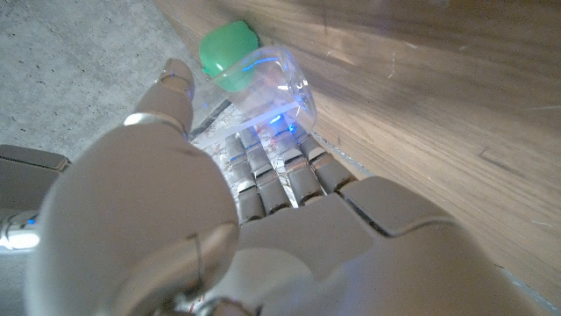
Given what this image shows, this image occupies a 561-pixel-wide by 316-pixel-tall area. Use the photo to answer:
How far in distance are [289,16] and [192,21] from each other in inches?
14.59

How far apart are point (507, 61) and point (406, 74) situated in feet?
0.15

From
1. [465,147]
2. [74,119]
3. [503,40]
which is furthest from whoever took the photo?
[74,119]

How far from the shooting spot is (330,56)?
0.17 metres

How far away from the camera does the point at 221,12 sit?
0.28 meters

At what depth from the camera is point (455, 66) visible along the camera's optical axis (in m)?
0.10

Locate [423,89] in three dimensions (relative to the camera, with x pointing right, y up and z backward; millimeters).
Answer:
(94, 43, -125)

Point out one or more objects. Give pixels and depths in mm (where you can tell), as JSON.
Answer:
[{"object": "green ball", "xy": [226, 53], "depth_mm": 231}, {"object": "clear bottle", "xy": [273, 88]}]

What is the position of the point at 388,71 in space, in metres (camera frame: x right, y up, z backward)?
(0.078, 0.058, -0.136)

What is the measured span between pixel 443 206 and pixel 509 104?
0.425 ft

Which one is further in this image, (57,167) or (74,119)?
(74,119)

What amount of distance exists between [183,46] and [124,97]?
0.929 ft

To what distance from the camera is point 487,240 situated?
178 millimetres

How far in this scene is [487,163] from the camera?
5.00 inches

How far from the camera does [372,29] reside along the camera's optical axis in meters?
0.12

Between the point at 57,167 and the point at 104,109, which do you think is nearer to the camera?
the point at 57,167

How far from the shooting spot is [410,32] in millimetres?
108

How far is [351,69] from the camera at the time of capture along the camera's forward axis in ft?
0.53
